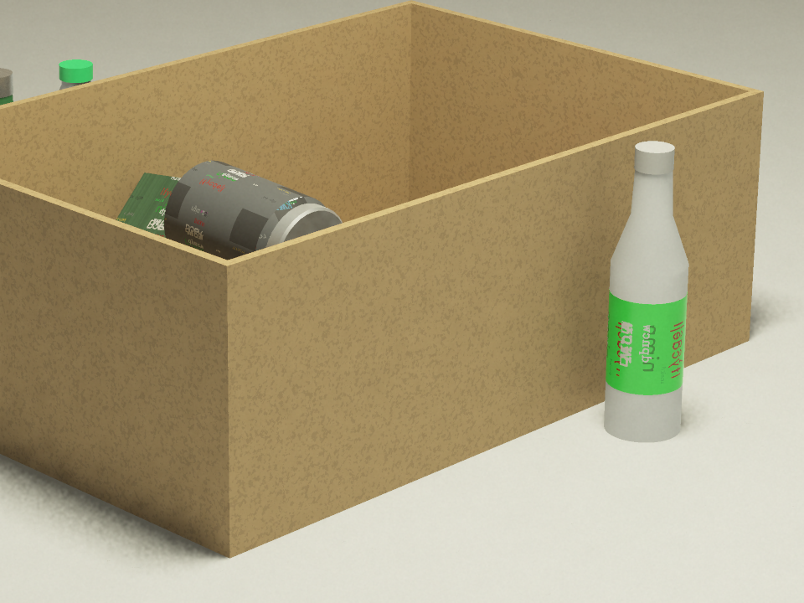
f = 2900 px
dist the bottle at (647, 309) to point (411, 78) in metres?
0.52 metres
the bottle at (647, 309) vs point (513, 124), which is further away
point (513, 124)
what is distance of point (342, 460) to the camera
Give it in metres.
2.11 metres
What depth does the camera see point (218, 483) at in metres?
2.04 metres
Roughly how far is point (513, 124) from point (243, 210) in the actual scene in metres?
0.44 metres
